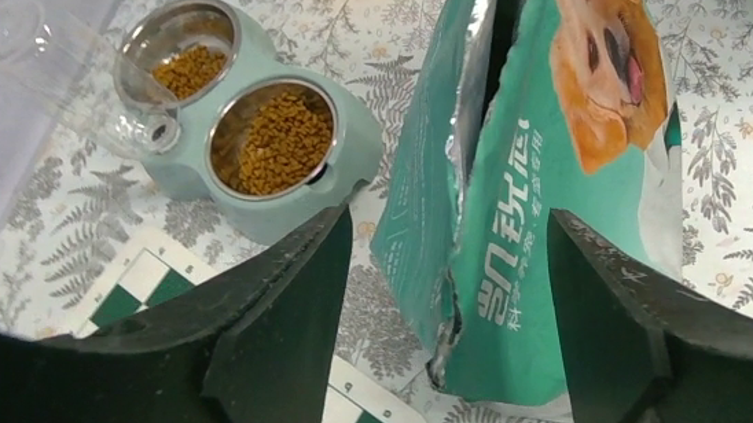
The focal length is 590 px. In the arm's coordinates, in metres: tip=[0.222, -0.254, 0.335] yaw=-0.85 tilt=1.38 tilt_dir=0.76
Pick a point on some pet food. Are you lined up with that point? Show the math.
Pet food: at (575, 25)
Spot straight below the gripper: (542, 384)
Error right in the picture ≈ 0.040 m
Error up in the picture ≈ 0.088 m
Picture right, in the arm's axes = (cos(yaw), sin(yaw)) = (cos(-0.85), sin(-0.85)) = (0.660, -0.751)
Picture up, in the arm's axes = (-sin(yaw), cos(yaw)) = (0.751, 0.660)
Move = error right · picture right + error up · picture up = 0.040 · (0.660, -0.751) + 0.088 · (0.751, 0.660) = (0.092, 0.028) m
Goal = tip + move = (0.222, -0.254) + (0.092, 0.028) = (0.314, -0.226) m
Length of the move = √(0.092² + 0.028²) = 0.096 m
Lined up (within 0.02 m)? 0.096 ≥ 0.02, so no
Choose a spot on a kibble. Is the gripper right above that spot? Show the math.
Kibble: at (287, 140)
Spot straight below the gripper: (542, 384)
Error right in the picture ≈ -0.208 m
Error up in the picture ≈ 0.205 m
Picture right, in the arm's axes = (cos(yaw), sin(yaw)) = (cos(-0.85), sin(-0.85)) = (0.660, -0.751)
Picture up, in the arm's axes = (-sin(yaw), cos(yaw)) = (0.751, 0.660)
Move = error right · picture right + error up · picture up = -0.208 · (0.660, -0.751) + 0.205 · (0.751, 0.660) = (0.017, 0.292) m
Goal = tip + move = (0.222, -0.254) + (0.017, 0.292) = (0.239, 0.038) m
Length of the move = √(0.017² + 0.292²) = 0.292 m
Lined up (within 0.02 m)? 0.292 ≥ 0.02, so no
